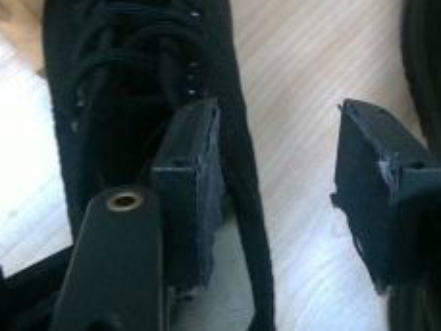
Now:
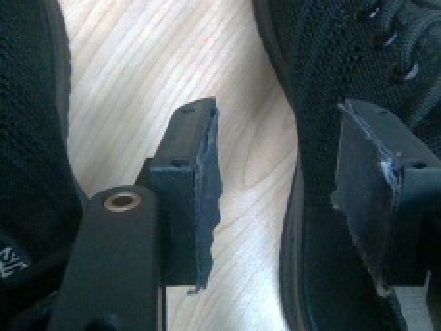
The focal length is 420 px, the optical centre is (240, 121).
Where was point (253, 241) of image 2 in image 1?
hidden
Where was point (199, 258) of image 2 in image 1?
on the gripper
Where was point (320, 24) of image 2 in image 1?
out of view
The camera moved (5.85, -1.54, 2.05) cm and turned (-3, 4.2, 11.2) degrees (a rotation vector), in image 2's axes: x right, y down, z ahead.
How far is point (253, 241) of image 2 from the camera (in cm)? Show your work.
Same point in image 1: hidden, so can't triangulate
Depth ≈ 21.3 cm
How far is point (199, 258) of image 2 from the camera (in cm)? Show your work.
Same point in image 1: it moves with the camera, so can't triangulate
Depth ≈ 8.4 cm
